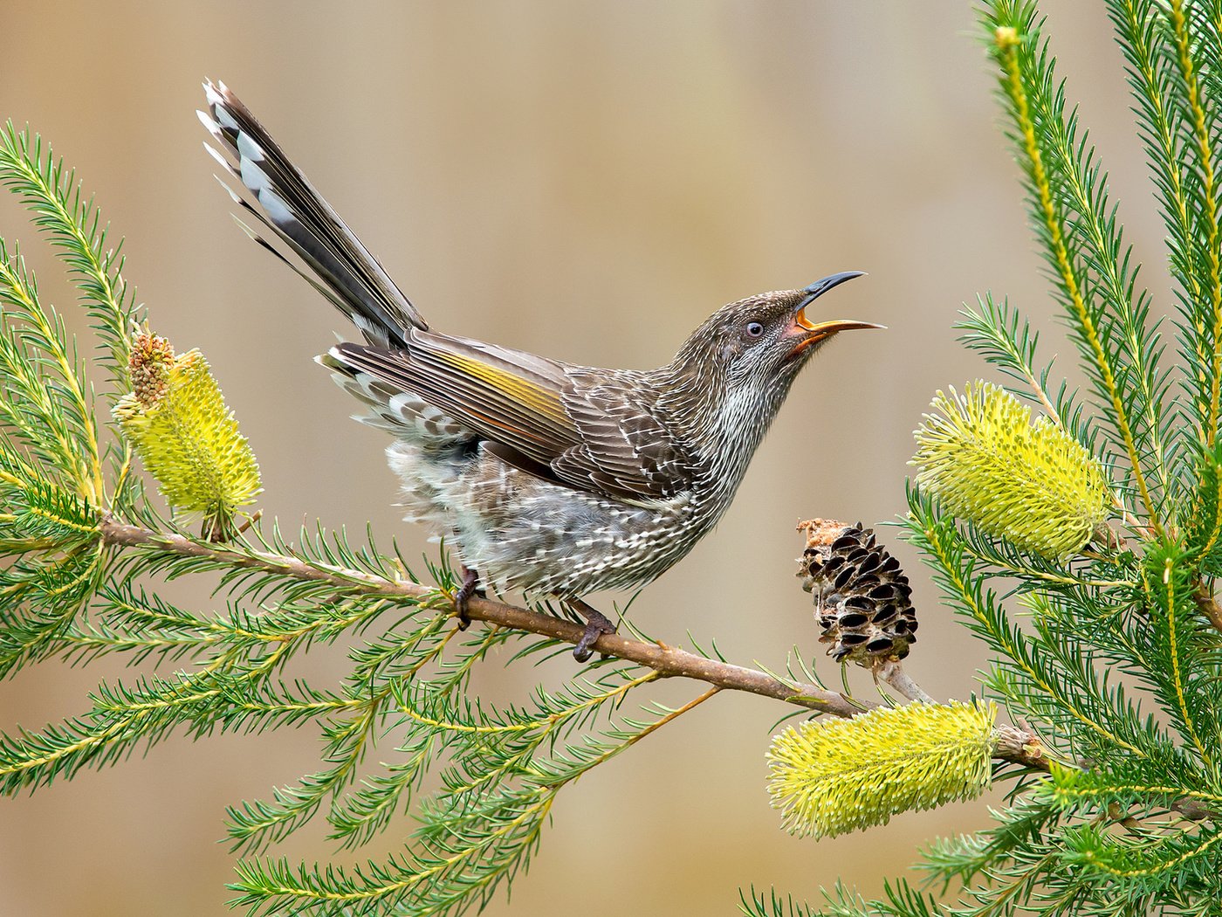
I'd like to know how much farther the seed cone located at (857, 593) is than the spot at (1214, 343) from where the camera is. (in cm) Digits only. 8.0
What's the depth of the spot at (829, 597) in this frame? (in cm) Digits only. 41.6
Checking: how far is the spot at (1103, 705) from my camera right now? (in cm) Digits only. 36.4
Tell me the distance between the camera and the spot at (1074, 673). (in cm) Digits only. 36.8
What's the as-the-crow-flies distance from the spot at (1214, 343) to the seed cone located at (857, 593)? (in cm) Digits only. 12.6
